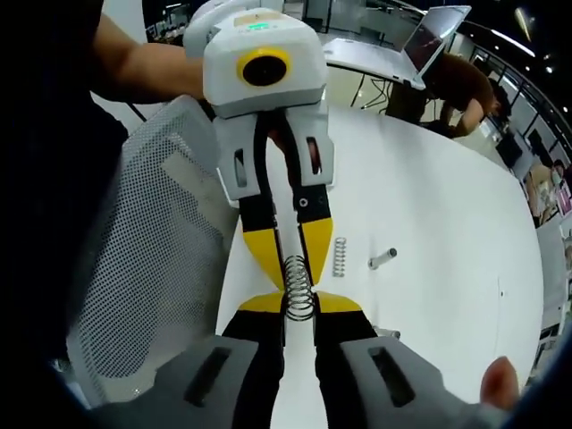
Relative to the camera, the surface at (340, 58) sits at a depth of 29.9 cm.
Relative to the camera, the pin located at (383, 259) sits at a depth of 20.3 cm.
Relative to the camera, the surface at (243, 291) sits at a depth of 22.3 cm.
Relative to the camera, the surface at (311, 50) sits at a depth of 6.6 cm.
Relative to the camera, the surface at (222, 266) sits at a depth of 29.8 cm.
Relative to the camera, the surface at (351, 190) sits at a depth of 30.4 cm.
